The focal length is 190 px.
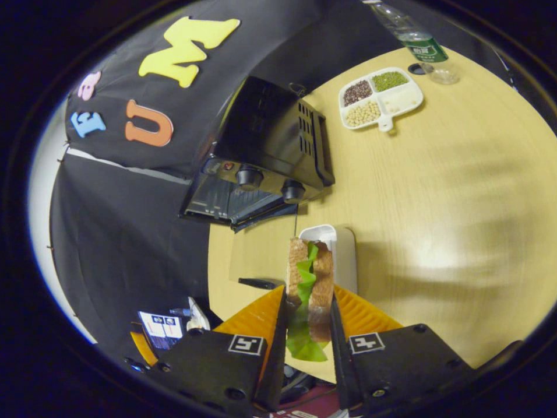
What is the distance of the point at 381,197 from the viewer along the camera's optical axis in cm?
22.1

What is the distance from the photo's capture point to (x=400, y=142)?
0.675 ft

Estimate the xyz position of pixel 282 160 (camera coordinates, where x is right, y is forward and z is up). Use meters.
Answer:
(0.004, 0.238, 0.072)

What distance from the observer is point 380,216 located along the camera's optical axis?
217 mm

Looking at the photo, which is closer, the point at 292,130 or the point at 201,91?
the point at 292,130

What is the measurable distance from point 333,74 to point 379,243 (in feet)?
1.881

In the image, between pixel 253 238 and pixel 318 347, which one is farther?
pixel 253 238

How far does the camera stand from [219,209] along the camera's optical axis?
0.517 m

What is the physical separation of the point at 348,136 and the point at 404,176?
140 mm

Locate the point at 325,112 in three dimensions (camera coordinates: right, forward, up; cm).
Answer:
(9.6, 35.3, 24.3)

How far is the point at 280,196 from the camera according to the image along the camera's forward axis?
0.337 metres

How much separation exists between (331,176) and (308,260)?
0.205m

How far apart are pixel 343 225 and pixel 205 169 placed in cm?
20.9

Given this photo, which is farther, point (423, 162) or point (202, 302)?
point (202, 302)

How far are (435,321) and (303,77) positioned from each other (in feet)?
2.311

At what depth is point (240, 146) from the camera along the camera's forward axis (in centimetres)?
20.7

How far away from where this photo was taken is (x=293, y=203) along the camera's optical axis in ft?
0.921

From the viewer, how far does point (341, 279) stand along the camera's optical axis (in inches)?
7.84

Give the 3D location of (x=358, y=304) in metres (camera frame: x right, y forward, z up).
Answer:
(0.048, 0.096, -0.068)

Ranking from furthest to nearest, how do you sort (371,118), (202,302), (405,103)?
1. (202,302)
2. (371,118)
3. (405,103)

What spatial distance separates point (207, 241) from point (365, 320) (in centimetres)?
135.0

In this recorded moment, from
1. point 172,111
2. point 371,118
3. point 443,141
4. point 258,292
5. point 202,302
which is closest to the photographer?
point 443,141

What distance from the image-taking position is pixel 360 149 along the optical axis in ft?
0.865
